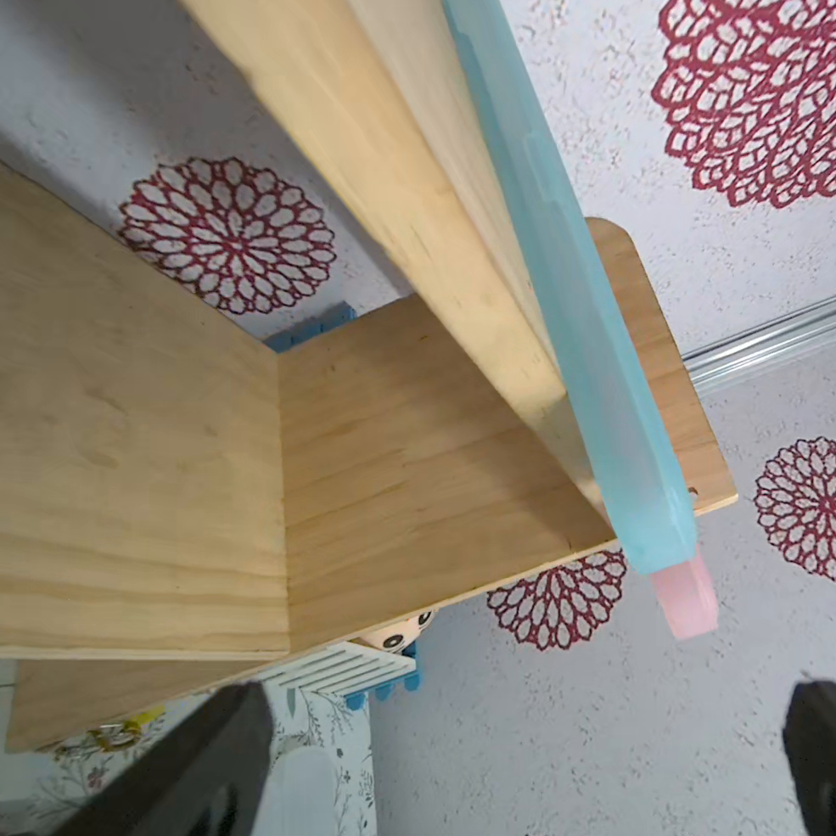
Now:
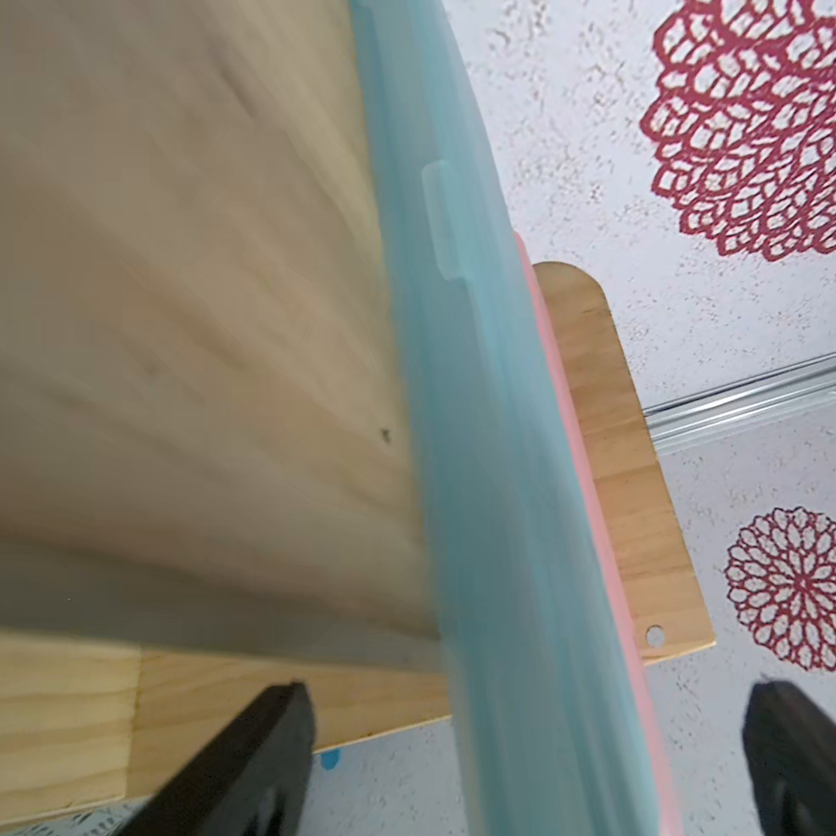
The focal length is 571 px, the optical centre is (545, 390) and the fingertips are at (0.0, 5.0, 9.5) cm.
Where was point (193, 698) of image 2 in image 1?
[330, 579]
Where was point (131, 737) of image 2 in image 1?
[288, 610]
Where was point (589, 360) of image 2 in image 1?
[627, 292]
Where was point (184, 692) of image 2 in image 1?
[322, 577]
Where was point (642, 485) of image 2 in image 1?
[674, 386]
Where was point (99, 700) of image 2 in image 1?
[266, 581]
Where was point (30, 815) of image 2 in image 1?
[233, 652]
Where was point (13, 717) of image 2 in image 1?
[217, 583]
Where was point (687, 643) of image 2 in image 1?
[715, 498]
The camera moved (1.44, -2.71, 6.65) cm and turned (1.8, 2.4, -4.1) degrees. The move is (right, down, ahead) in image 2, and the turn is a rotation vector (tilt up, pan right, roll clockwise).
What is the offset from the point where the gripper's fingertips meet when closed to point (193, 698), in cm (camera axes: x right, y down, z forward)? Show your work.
Same point in image 1: (330, 579)
Lens distortion: small
Corrected for the turn = (330, 579) rotated by (-1.8, -2.4, 4.1) degrees = (286, 585)
Parallax in y = 585 − 698 = -113 px
Pixels from centre = 585 − 390 = 195 px
Depth = (focal length × move down − pixels from centre × move ahead) / parallax = (571 × (-2.71) − 195 × 6.65) / (-113) = (-1547.41 − 1296.75) / (-113) = -2844.16 / (-113) = 25.2 cm
Right of the camera ≈ -15.5 cm
Down from the camera ≈ 12.7 cm
Offset = (right, down, depth) − fingertips = (-15.5, 12.7, 25.2) − (0.0, 5.0, 9.5) = (-15.5, 7.7, 15.7) cm
Between the fingers? no
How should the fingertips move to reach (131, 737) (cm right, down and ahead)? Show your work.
Same point in image 1: (288, 610)
Lens distortion: small
Corrected for the turn = (288, 610) rotated by (-1.8, -2.4, 4.1) degrees = (239, 615)
Parallax in y = 615 − 737 = -122 px
Pixels from centre = 615 − 390 = 225 px
Depth = (focal length × move down − pixels from centre × move ahead) / parallax = (571 × (-2.71) − 225 × 6.65) / (-122) = (-1547.41 − 1496.25) / (-122) = -3043.66 / (-122) = 24.9 cm
Right of the camera ≈ -18.0 cm
Down from the camera ≈ 14.2 cm
Offset = (right, down, depth) − fingertips = (-18.0, 14.2, 24.9) − (0.0, 5.0, 9.5) = (-18.0, 9.2, 15.4) cm
Between the fingers? no
